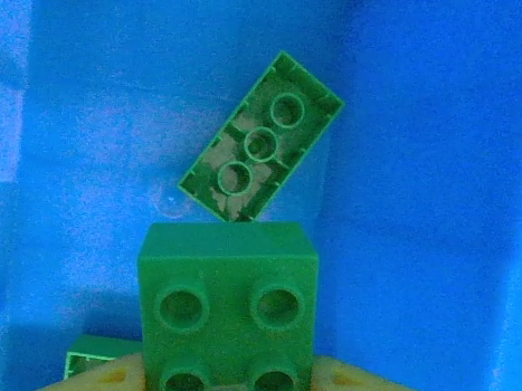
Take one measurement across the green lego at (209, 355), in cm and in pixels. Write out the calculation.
True size ≈ 3.0 cm
Edges: (143, 355), (312, 355)
Apparent size = 312 - 143 = 169 px
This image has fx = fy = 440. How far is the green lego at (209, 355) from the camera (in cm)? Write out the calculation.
Depth = focal length · true size / apparent size = 440 · 3.0 / 169 = 7.8 cm
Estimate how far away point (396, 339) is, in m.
0.118
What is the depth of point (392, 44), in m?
0.139
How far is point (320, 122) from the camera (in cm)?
17.1
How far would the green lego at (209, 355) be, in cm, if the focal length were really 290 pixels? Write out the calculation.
Depth = focal length · true size / apparent size = 290 · 3.0 / 169 = 5.1 cm
